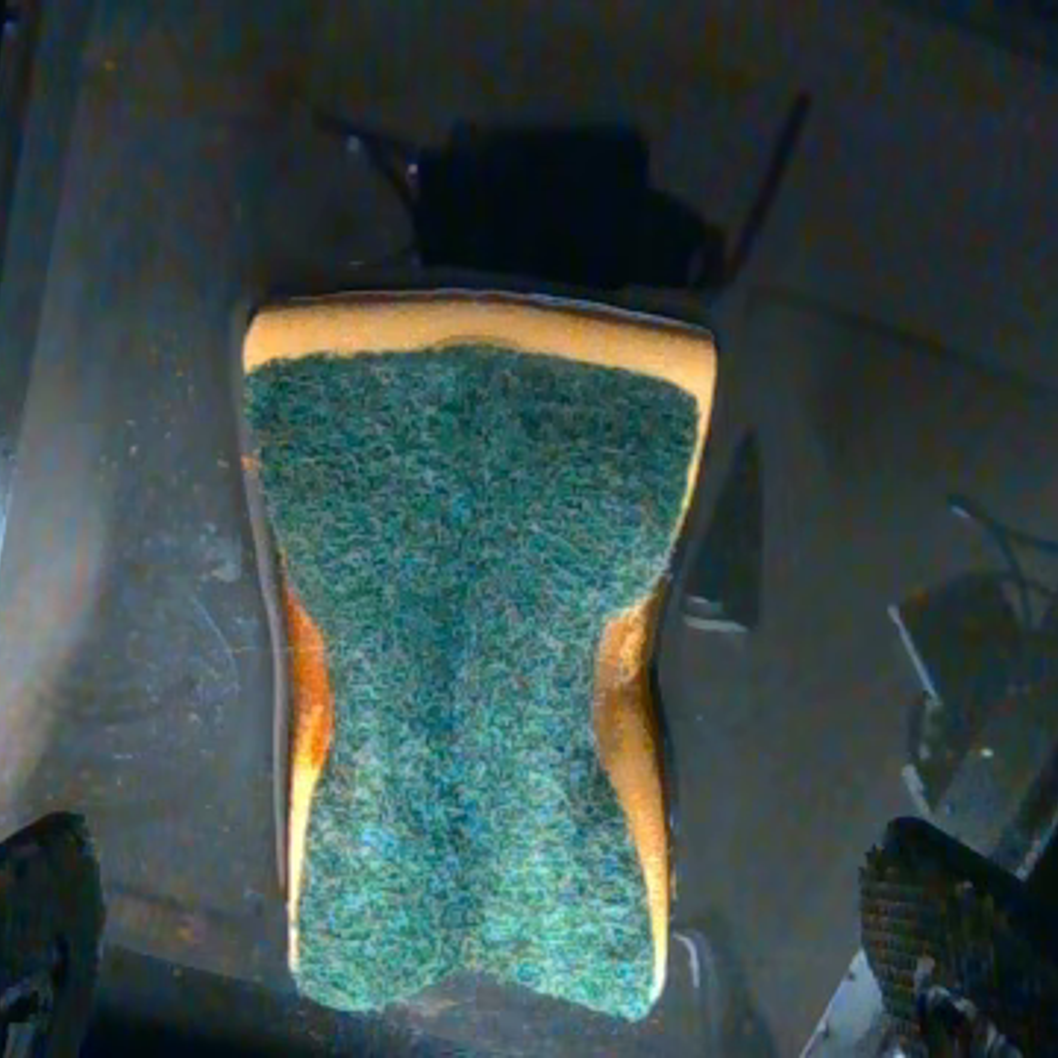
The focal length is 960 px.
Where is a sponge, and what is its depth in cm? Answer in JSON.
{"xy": [471, 424], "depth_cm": 10.9}
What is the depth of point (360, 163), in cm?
12.4
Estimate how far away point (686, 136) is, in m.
0.122
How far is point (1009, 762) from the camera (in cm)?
15.0
